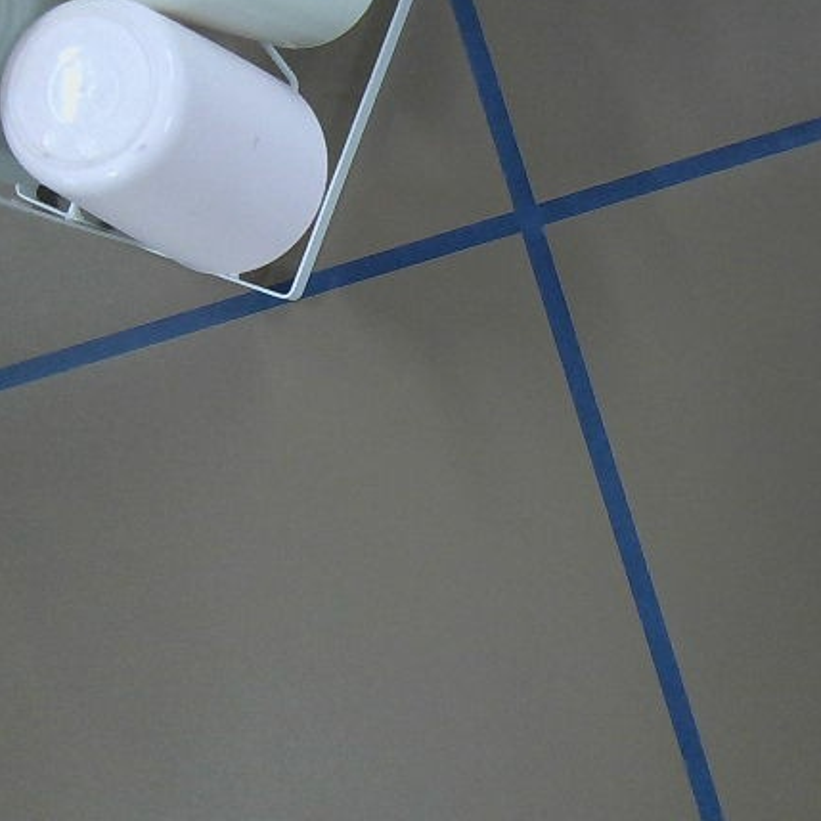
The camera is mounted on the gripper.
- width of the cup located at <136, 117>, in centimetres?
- Roughly 6.0 cm.
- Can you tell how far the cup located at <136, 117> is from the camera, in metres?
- Roughly 0.236 m.
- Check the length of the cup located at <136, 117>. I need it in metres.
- Looks like 0.099 m.
